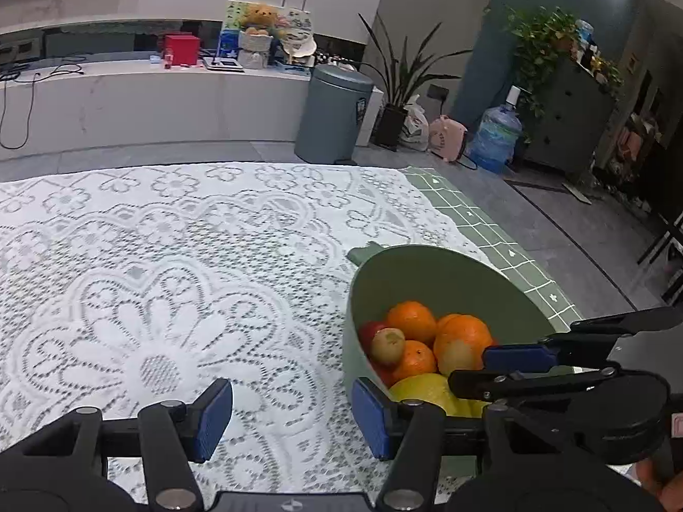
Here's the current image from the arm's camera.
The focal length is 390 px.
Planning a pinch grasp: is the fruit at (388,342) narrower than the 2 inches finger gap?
yep
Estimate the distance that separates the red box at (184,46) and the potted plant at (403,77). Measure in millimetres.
Somewhere around 1070 millimetres.
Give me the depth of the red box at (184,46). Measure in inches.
50 inches or so.
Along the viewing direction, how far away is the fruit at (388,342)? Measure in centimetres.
Approximately 27 centimetres.
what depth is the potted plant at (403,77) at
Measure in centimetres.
I'd say 167 centimetres.
